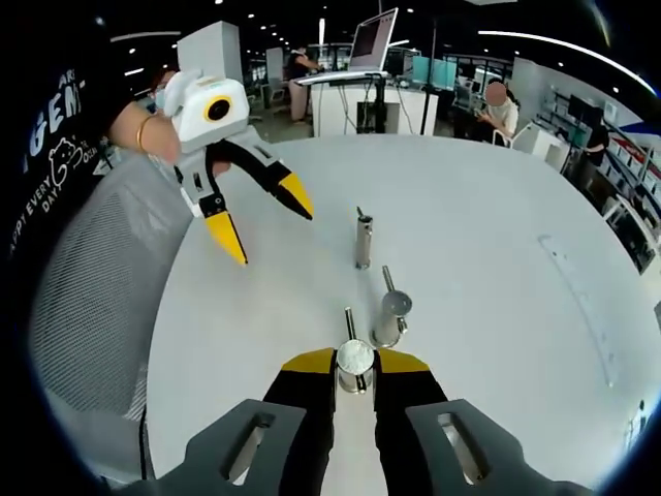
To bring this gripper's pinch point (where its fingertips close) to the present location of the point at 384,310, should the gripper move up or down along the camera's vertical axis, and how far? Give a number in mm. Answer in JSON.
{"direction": "up", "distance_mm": 24}

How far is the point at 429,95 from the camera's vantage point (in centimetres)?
135.3

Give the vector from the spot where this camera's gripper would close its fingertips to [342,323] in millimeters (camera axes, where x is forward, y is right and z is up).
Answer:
(67, -6, -4)

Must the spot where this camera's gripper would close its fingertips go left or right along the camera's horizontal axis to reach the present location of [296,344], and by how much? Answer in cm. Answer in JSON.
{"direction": "left", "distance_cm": 4.6}

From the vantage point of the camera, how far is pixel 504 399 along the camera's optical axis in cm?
12.6

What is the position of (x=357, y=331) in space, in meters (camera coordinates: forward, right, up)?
(0.187, 0.012, -0.071)

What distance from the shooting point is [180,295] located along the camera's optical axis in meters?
0.206

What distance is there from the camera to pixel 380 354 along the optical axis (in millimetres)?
100

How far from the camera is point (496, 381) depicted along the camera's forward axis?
5.51 inches

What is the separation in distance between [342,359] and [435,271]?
0.169 metres

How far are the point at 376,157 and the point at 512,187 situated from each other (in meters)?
0.327

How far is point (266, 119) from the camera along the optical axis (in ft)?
11.705

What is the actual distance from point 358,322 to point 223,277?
0.161 metres

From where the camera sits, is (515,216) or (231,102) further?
(515,216)

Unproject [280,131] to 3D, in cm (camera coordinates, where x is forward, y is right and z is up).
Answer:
(288.8, -98.3, 183.6)

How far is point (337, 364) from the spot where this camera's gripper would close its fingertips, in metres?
0.031

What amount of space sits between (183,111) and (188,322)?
0.211 metres

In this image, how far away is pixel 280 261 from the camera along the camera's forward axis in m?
0.241

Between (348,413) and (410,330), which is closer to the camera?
(348,413)

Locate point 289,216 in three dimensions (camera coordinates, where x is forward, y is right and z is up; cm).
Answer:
(29.5, -7.6, 4.9)

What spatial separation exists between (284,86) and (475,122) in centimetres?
378.4

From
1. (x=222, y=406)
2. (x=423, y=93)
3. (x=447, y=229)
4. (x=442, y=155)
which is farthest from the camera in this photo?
(x=423, y=93)

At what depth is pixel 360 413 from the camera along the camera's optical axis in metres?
0.137

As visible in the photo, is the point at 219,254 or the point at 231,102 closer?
the point at 231,102

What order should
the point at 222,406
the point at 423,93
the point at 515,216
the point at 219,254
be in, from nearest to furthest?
the point at 222,406 → the point at 219,254 → the point at 515,216 → the point at 423,93

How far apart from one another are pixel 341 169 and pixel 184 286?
324 mm

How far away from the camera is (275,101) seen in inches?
142.72
